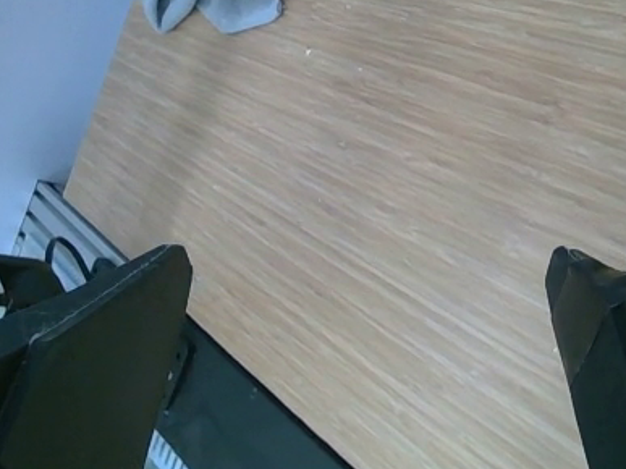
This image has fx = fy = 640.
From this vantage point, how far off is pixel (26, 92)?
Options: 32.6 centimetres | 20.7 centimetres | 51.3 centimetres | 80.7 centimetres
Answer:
80.7 centimetres
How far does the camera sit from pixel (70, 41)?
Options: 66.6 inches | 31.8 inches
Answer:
31.8 inches
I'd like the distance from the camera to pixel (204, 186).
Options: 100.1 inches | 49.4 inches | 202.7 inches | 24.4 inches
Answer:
24.4 inches
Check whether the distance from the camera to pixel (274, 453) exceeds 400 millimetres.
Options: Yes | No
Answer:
Yes
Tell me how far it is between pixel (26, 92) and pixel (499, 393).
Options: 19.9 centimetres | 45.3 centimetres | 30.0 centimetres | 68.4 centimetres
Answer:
68.4 centimetres
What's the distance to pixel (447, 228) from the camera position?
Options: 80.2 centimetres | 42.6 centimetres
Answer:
42.6 centimetres
